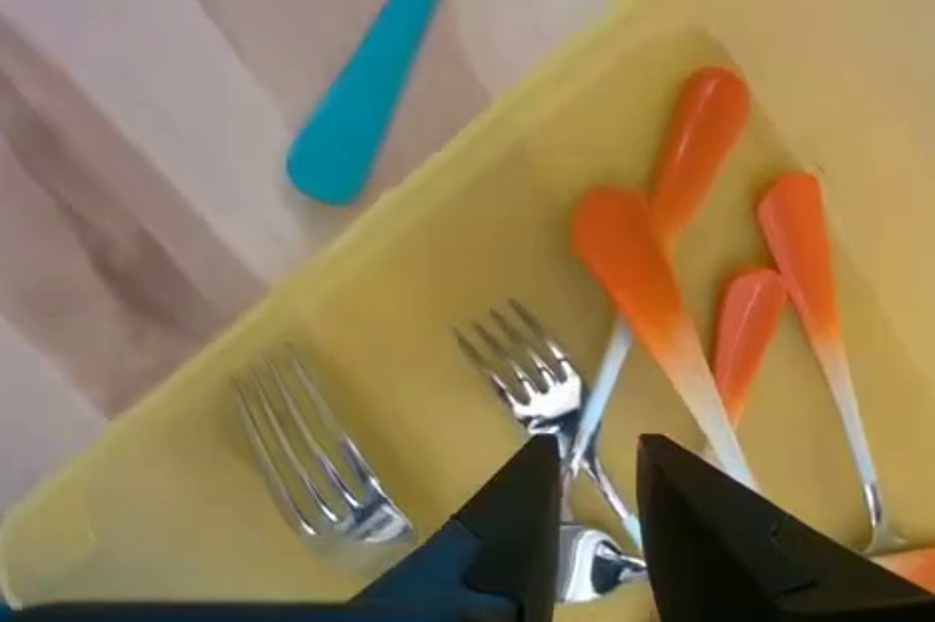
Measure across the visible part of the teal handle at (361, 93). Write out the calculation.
True size ~ 1.6 cm
Edge pixels: (333, 82), (396, 108)
Apparent size = sqrt((396 - 333)**2 + (108 - 82)**2) = 68 px
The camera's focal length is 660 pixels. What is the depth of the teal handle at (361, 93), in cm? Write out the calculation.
Distance = focal length * true size / apparent size = 660 * 1.6 / 68 = 15.5 cm
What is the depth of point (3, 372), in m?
0.169
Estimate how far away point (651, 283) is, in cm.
17.2
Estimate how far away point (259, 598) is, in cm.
19.5
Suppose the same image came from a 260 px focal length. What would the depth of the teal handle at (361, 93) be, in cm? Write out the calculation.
Distance = focal length * true size / apparent size = 260 * 1.6 / 68 = 6.1 cm
